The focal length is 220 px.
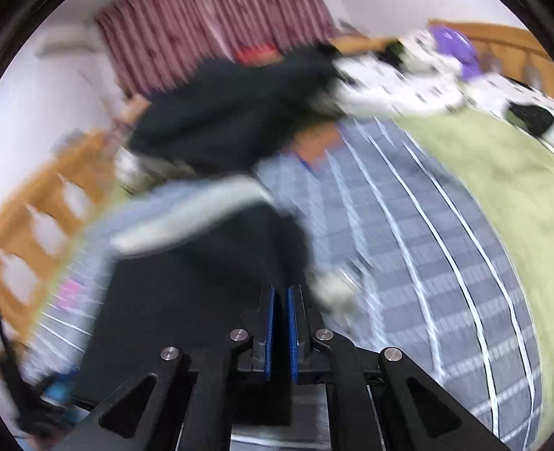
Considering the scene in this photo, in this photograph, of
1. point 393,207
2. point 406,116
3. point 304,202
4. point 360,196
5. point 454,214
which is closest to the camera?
point 454,214

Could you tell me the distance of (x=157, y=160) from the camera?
1.885 ft

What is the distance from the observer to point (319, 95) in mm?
501

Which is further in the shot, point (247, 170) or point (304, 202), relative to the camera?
point (247, 170)

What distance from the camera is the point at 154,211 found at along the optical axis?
50.4 centimetres

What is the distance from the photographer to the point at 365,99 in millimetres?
494

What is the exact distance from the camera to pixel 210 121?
438 millimetres

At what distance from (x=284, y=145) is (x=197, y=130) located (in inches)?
8.00

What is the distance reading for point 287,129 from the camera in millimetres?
454

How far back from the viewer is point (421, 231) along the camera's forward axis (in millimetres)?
199

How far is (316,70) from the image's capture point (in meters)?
0.427

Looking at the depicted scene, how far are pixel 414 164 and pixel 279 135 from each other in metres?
0.280

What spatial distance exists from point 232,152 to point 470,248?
41.7 centimetres

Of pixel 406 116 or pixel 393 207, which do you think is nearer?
pixel 393 207

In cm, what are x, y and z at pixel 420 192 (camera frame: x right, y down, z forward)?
(18.2, -4.4, 24.0)

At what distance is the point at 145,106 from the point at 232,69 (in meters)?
0.339

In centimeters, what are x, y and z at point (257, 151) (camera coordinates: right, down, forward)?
(-3.8, -14.7, 42.2)
